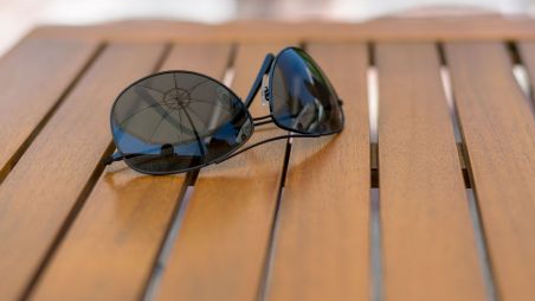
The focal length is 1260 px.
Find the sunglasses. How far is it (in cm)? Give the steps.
Pixel: (218, 114)
Edge pixels: (114, 135), (334, 90)
Size in the image = sqrt((334 - 114)^2 + (135 - 90)^2) = 225 px
Actual size: about 11.6 cm
Depth = focal length * actual size / size in the image = 1260 * 11.6 / 225 = 65.0 cm
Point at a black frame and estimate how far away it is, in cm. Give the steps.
Pixel: (247, 103)
Edge pixels: (115, 143), (335, 91)
Size in the image = sqrt((335 - 115)^2 + (143 - 91)^2) = 226 px
Actual size: about 12.4 cm
Depth = focal length * actual size / size in the image = 1260 * 12.4 / 226 = 69.1 cm
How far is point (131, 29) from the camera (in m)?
0.827
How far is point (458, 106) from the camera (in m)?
0.704
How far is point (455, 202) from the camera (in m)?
0.601
